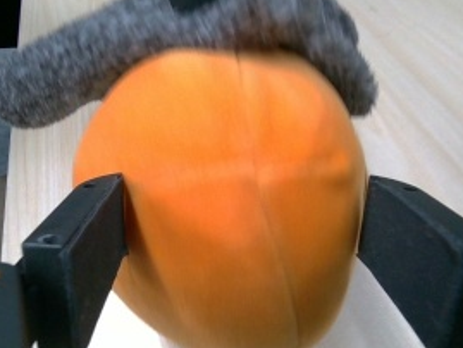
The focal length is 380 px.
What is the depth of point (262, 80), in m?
0.11
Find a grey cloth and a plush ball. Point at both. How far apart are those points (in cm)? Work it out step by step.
Grey cloth: pixel (277, 11), depth ≈ 10.5 cm
Plush ball: pixel (221, 128), depth ≈ 9.3 cm
Difference across the image ≈ 3.8 cm
Depth difference = 10.5 - 9.3 = 1.2 cm
Total distance = sqrt(difference across the image^2 + depth difference^2) = sqrt(3.8^2 + 1.2^2) = 4.0 cm
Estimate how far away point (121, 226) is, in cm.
9.3
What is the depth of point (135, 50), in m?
0.12
